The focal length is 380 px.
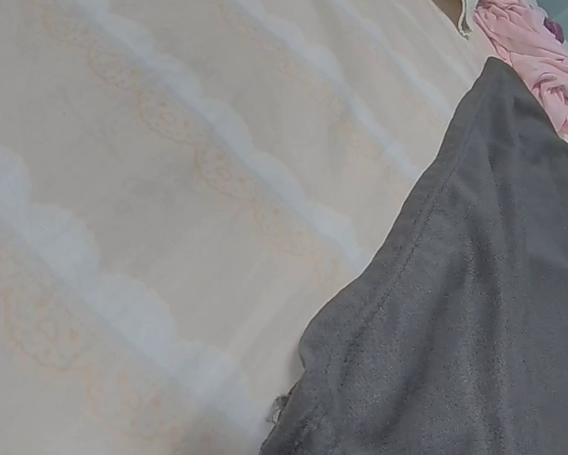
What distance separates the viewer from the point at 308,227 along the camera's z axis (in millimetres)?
150

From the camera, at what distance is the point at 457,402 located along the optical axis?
0.14 metres

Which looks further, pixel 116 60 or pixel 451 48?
pixel 451 48

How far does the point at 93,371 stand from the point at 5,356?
0.079 ft

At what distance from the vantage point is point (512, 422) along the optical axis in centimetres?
14.7

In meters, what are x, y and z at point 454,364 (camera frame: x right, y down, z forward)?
(0.071, 0.057, 0.144)

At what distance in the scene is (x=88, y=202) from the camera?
113 millimetres

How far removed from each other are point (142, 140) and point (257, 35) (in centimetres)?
9.3

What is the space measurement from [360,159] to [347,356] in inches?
3.92

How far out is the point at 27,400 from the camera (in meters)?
0.09

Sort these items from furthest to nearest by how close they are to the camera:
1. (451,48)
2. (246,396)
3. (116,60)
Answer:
(451,48)
(116,60)
(246,396)

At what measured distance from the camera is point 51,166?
112 mm

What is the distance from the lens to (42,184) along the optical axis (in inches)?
4.27

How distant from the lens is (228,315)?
0.12 m

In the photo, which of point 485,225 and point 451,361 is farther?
point 485,225

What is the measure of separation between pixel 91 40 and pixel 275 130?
0.08 metres

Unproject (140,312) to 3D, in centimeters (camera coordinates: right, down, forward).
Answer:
(-4.1, 2.3, 10.6)

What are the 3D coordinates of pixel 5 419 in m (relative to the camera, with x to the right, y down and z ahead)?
(-0.076, 0.046, 0.083)

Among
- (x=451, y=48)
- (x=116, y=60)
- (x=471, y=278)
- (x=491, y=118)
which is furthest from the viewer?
(x=451, y=48)

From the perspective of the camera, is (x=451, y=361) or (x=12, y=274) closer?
(x=12, y=274)

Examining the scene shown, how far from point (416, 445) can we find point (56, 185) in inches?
5.86

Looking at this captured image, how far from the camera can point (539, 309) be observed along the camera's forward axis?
0.675ft

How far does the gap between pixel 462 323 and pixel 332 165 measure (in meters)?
0.09
